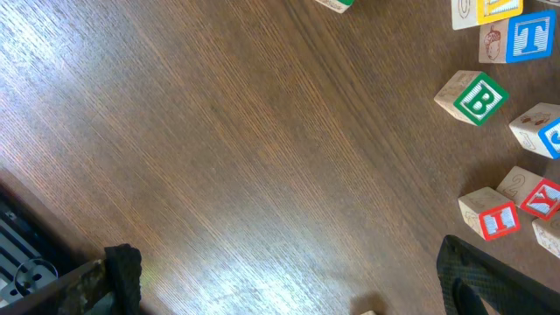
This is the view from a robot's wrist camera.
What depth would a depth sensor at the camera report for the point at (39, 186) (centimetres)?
28.2

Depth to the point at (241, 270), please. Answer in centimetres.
30.6

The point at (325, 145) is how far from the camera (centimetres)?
26.0

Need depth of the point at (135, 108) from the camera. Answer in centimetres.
25.4

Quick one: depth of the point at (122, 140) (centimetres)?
26.4

